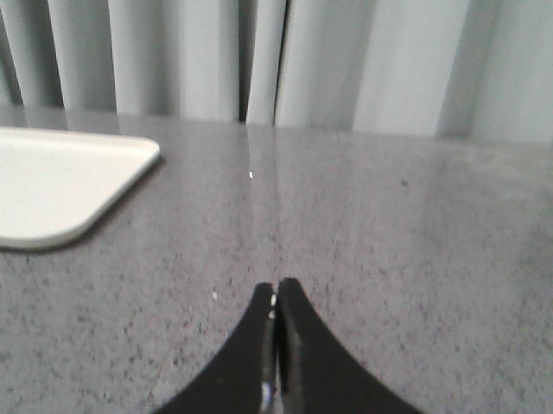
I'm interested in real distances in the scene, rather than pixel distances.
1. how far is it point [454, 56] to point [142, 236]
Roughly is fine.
Roughly 478 mm.
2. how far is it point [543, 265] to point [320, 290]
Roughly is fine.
Roughly 175 mm.
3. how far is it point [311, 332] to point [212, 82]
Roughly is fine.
Roughly 579 mm.
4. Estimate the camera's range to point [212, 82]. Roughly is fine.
Roughly 621 mm.
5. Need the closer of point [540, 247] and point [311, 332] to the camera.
Point [311, 332].
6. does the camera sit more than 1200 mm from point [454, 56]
No.
